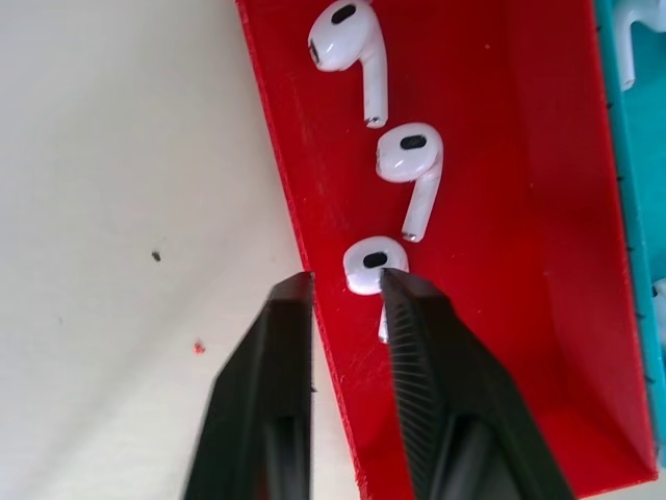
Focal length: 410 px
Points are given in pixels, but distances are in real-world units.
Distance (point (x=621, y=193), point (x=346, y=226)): 8.6 cm
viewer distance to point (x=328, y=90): 14.7 cm
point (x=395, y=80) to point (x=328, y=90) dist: 2.5 cm
